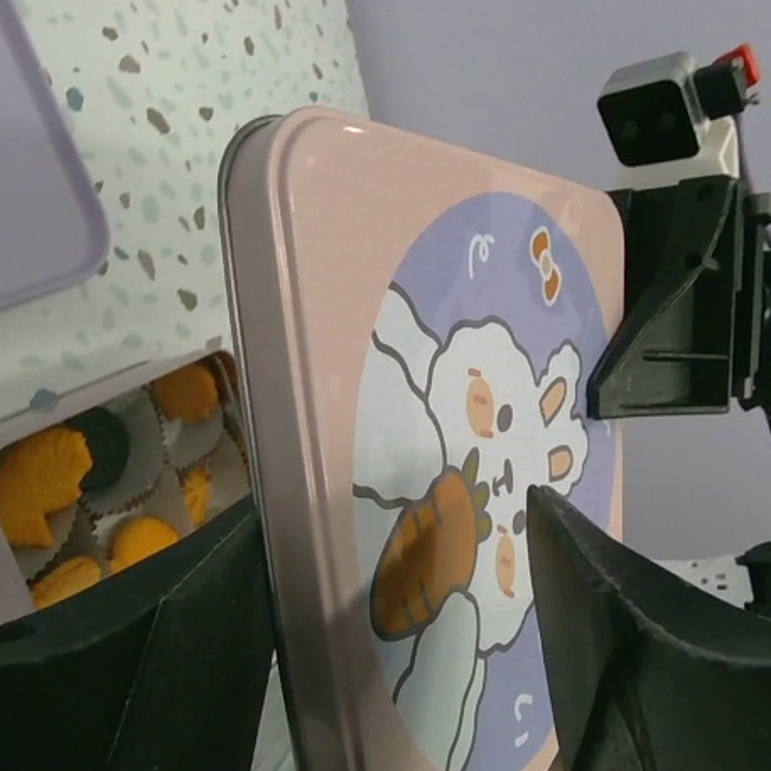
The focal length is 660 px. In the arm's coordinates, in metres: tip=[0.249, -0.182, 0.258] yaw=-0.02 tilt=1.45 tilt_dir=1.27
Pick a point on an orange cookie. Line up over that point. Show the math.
Orange cookie: pixel (37, 478)
Going straight down, the gripper lands at: (408, 491)
Error right in the image ~ 0.066 m (measured in the arm's xy plane; from this camera angle, the point appears left of the landing spot)
Error up in the image ~ 0.045 m
Image right, in the arm's axes = (cos(yaw), sin(yaw)) = (cos(-0.02), sin(-0.02)) = (1.000, -0.020)
Image up, in the arm's axes = (-sin(yaw), cos(yaw)) = (0.020, 1.000)
Move = error right * image right + error up * image up = 0.066 * (1.000, -0.020) + 0.045 * (0.020, 1.000) = (0.067, 0.044) m
Goal = tip + move = (0.249, -0.182) + (0.067, 0.044) = (0.316, -0.138) m
Distance to move = sqrt(0.067**2 + 0.044**2) = 0.080 m
Lined up before moving (within 0.02 m)? 0.080 >= 0.02, so no
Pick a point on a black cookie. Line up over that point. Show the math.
Black cookie: pixel (105, 436)
Going straight down, the gripper lands at: (408, 491)
Error right in the image ~ 0.108 m (measured in the arm's xy plane; from this camera angle, the point appears left of the landing spot)
Error up in the image ~ 0.082 m
Image right, in the arm's axes = (cos(yaw), sin(yaw)) = (cos(-0.02), sin(-0.02)) = (1.000, -0.020)
Image up, in the arm's axes = (-sin(yaw), cos(yaw)) = (0.020, 1.000)
Move = error right * image right + error up * image up = 0.108 * (1.000, -0.020) + 0.082 * (0.020, 1.000) = (0.110, 0.080) m
Goal = tip + move = (0.249, -0.182) + (0.110, 0.080) = (0.359, -0.102) m
Distance to move = sqrt(0.110**2 + 0.080**2) = 0.136 m
Lined up before moving (within 0.02 m)? 0.136 >= 0.02, so no
